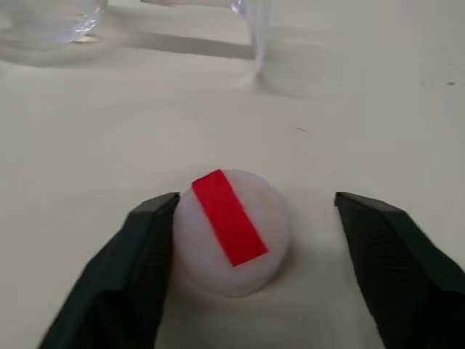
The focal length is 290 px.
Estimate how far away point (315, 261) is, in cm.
9.4
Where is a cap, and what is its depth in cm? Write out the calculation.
Pixel: (230, 230)
Edge pixels: (231, 170), (231, 296)
Size in the image = 296 - 170 = 126 px
Real size ~ 3.8 cm
Distance from the camera = focal length * real size / size in the image = 290 * 3.8 / 126 = 8.7 cm
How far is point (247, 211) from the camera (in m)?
0.087
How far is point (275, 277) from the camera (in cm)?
9.3
